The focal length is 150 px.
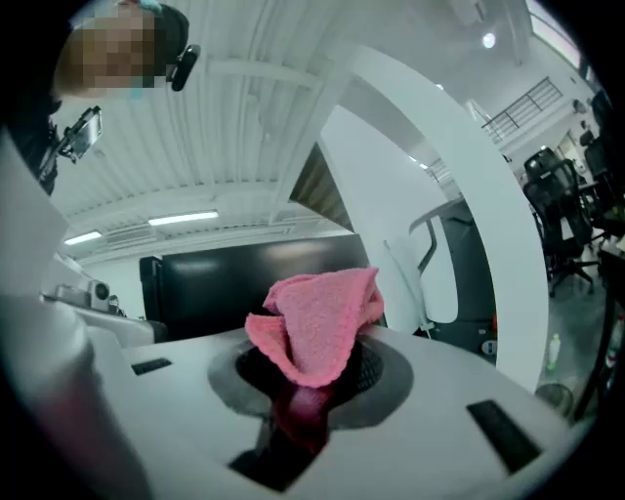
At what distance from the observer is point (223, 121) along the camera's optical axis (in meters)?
1.20

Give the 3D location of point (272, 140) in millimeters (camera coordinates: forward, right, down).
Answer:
(1681, -505, -1443)

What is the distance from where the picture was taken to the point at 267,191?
2412mm

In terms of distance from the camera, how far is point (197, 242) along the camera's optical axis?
115.37 inches

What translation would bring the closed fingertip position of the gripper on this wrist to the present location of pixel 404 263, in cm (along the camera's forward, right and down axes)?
(122.8, 95.1, 9.8)

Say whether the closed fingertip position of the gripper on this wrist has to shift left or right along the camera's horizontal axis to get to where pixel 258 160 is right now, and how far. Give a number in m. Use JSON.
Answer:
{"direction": "left", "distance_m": 0.776}

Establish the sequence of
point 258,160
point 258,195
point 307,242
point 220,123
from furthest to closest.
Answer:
point 258,195 → point 258,160 → point 220,123 → point 307,242

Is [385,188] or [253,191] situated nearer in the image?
[385,188]

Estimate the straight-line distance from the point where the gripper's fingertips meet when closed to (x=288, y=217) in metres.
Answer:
3.51

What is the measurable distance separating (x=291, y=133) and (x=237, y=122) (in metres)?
0.66

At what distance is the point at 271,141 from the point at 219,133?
0.68 m

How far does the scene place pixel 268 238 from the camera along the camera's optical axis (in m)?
3.90

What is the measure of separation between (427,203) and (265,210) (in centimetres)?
333.1

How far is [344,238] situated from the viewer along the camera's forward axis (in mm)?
302

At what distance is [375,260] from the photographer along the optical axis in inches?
47.12

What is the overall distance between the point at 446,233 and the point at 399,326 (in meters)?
0.86

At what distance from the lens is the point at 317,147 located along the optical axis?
70.89 inches

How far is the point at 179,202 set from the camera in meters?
2.04

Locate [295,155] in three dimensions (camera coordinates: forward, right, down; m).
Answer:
(1.752, -0.203, -1.217)

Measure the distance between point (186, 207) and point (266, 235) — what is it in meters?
2.06

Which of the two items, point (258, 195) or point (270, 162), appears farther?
point (258, 195)

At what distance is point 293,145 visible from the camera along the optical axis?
1.60 m

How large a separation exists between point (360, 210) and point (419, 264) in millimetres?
696

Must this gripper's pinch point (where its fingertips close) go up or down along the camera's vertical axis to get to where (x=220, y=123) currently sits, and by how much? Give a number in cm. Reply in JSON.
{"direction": "up", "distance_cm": 146.1}

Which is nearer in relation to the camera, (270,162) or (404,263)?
(404,263)

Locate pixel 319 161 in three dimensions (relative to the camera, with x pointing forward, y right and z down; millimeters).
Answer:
(2017, 134, -1293)

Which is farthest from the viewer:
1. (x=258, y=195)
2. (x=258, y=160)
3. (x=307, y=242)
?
(x=258, y=195)
